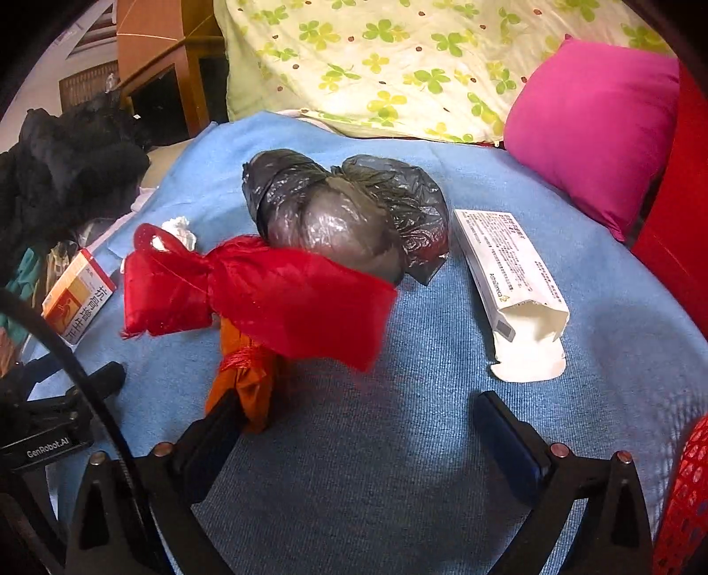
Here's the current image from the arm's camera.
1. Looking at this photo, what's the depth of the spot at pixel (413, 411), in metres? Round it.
0.10 metres
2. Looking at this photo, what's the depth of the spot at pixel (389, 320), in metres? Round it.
0.14 metres
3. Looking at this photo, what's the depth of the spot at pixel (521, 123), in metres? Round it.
0.32 metres
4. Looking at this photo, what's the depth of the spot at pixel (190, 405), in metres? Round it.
0.11 metres
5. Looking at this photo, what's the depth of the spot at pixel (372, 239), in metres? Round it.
0.09 metres
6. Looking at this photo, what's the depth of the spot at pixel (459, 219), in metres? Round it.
0.15 metres
